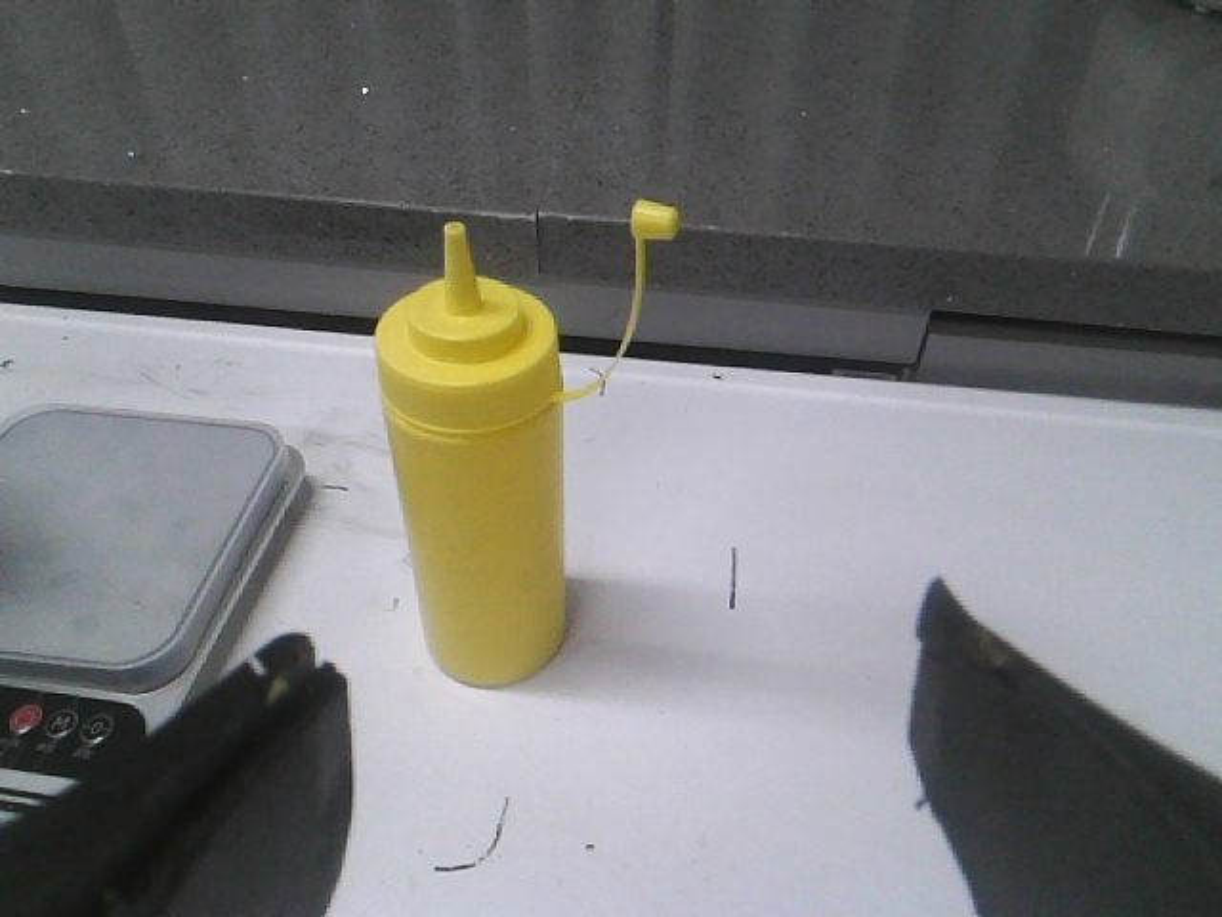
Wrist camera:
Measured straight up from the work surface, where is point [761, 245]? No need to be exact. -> 9 cm
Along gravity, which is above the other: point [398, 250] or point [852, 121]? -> point [852, 121]
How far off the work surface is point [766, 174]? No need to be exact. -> 10 cm
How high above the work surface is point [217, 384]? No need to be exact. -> 0 cm
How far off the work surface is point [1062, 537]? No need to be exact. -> 0 cm
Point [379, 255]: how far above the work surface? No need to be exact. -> 6 cm
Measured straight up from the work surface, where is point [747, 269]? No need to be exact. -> 7 cm
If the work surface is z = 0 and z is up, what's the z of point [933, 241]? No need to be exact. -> 10 cm
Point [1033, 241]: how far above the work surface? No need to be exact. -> 10 cm
